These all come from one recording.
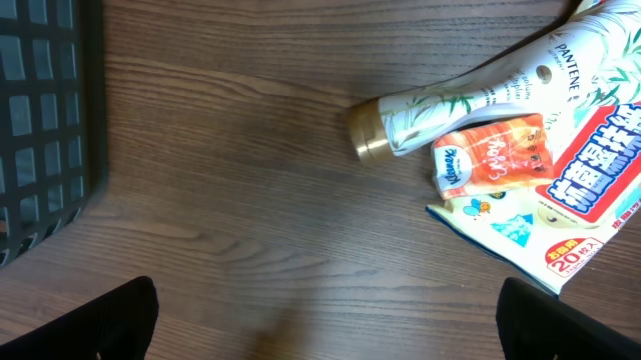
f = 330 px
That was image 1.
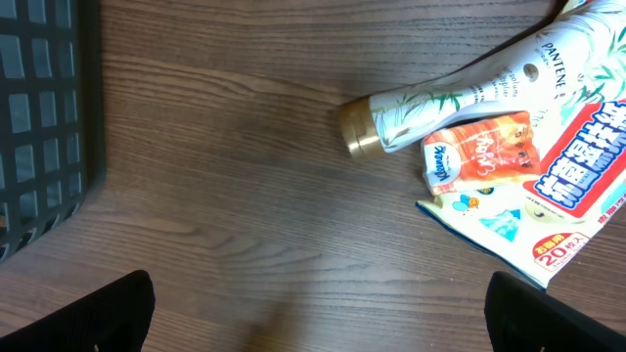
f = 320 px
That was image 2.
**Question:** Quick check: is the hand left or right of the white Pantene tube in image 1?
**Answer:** left

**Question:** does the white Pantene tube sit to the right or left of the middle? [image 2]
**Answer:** right

